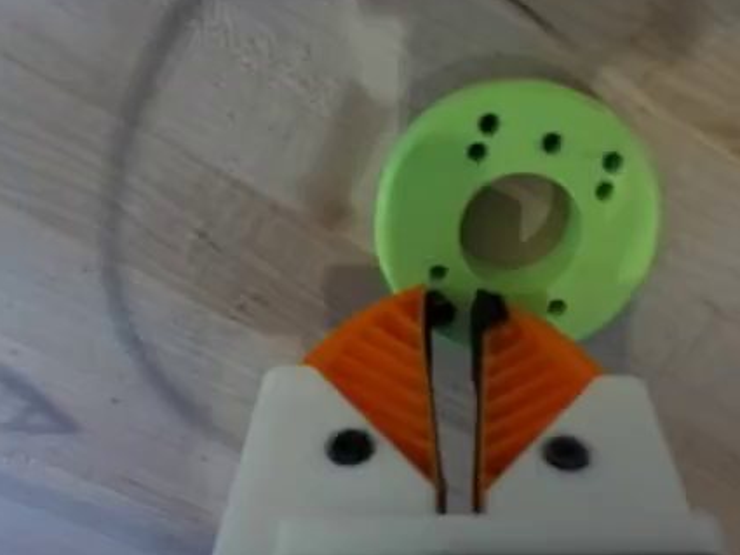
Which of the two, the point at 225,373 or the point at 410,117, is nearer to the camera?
the point at 410,117

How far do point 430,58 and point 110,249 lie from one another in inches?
4.72

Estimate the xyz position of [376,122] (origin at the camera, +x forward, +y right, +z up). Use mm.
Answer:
(198, 2, 48)

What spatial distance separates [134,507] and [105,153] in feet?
0.46

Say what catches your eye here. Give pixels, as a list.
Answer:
- flat lime-green ring disc (518, 220)

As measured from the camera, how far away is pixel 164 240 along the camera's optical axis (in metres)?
0.22

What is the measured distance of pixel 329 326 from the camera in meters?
0.23

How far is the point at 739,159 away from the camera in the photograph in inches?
7.76

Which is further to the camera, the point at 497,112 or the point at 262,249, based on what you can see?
the point at 262,249

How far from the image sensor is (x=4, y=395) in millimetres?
242

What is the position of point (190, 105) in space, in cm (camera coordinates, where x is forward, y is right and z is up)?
(19.9, -5.3, 5.2)

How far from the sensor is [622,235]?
204 millimetres

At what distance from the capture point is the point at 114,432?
247 millimetres

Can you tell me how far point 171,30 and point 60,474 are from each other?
17.0cm

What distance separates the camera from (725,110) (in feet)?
0.63

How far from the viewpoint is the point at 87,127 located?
20.3 cm
